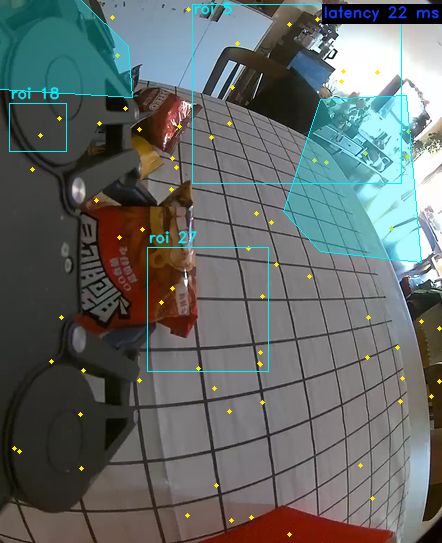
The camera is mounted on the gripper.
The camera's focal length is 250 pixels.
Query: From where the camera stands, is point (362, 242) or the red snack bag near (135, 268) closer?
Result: the red snack bag near (135, 268)
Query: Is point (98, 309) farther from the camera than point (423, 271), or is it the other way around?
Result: point (423, 271)
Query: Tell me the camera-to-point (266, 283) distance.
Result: 235 mm
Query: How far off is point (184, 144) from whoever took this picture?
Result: 284 mm
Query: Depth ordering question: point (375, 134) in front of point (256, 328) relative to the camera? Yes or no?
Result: no
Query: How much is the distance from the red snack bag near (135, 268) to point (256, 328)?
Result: 129 mm
